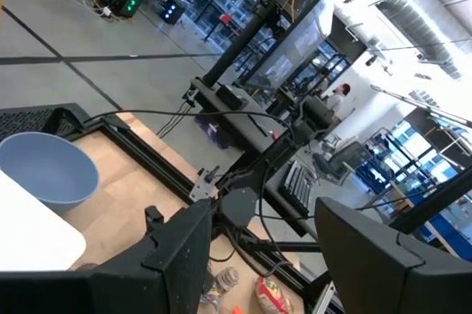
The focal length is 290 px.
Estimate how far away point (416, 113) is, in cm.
464.1
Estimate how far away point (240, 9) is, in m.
4.860
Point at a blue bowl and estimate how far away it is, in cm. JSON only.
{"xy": [39, 158], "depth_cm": 48.5}
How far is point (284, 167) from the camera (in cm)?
131.1
